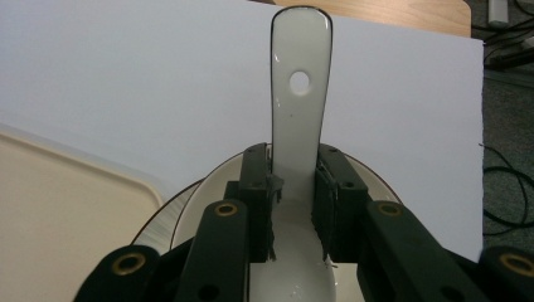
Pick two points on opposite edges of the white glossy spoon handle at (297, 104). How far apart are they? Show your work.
Actual span ≈ 1.6 cm
Edge pixels: (272, 104), (324, 104)
Span in pixels = 324 − 272 = 52 px
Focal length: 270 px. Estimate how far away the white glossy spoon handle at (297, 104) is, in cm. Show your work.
Distance from the camera = focal length × actual span ÷ span in pixels = 270 × 1.6 ÷ 52 = 8.3 cm
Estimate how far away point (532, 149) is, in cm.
95.3
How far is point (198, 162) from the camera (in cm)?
22.8
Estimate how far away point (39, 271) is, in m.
0.19
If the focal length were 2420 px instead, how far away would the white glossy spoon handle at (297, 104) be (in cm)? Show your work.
Distance from the camera = focal length × actual span ÷ span in pixels = 2420 × 1.6 ÷ 52 = 74.5 cm
